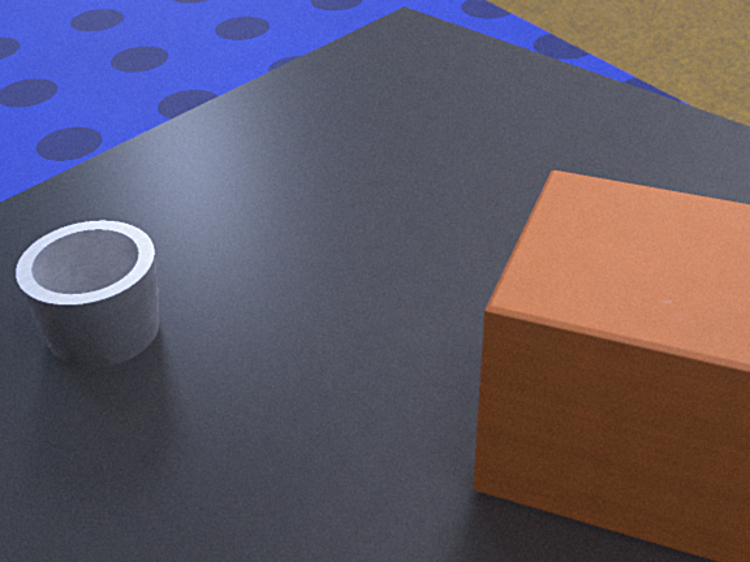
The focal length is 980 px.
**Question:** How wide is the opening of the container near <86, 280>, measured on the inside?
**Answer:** Around 0.026 m

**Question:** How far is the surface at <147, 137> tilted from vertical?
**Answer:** Around 88°

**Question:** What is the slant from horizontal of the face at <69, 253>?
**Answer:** Around 85°

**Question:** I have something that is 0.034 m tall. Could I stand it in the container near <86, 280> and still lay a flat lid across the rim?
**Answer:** No

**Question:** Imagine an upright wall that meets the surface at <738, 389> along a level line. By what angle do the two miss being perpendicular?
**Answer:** Around 90°

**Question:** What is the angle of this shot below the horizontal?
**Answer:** Around 39°

